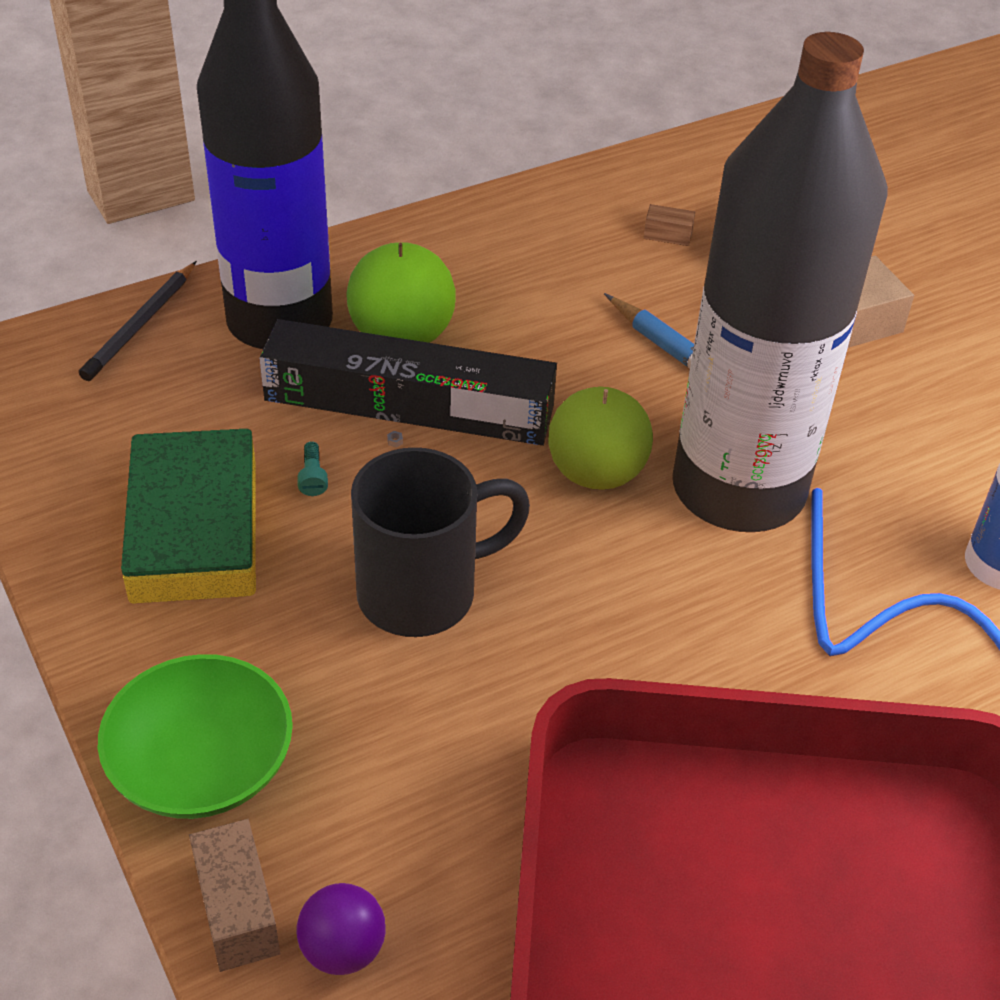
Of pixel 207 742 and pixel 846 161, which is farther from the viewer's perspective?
pixel 207 742

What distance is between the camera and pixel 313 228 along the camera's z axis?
0.99 metres

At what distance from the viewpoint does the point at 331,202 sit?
2380 millimetres

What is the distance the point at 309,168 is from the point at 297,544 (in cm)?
24.1

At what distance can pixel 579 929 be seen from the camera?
74.8cm

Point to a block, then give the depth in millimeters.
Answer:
(669,225), 1135 millimeters

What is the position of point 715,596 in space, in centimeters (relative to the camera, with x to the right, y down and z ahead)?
(13.0, 5.8, 90.5)

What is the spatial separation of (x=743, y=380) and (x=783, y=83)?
6.472 ft

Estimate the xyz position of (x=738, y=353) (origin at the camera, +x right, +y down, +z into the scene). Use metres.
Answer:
(0.135, -0.083, 0.846)

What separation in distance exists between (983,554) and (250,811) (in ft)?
1.51

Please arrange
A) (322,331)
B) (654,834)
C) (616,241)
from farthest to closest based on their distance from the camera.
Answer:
1. (616,241)
2. (322,331)
3. (654,834)

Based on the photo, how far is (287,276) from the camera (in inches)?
39.45

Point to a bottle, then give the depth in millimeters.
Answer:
(780, 297), 808 millimeters

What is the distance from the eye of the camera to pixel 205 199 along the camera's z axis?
7.788 ft

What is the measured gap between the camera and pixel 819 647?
88.0cm

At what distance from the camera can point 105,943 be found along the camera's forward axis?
150.2 cm

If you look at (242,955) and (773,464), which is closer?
(242,955)

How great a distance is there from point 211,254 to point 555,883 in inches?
66.21

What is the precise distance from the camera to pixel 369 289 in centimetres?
100.5
